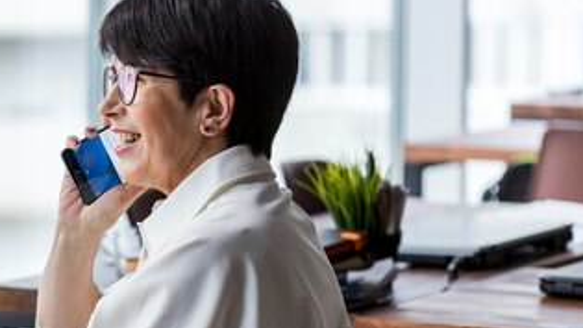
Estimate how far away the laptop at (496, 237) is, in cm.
491.8
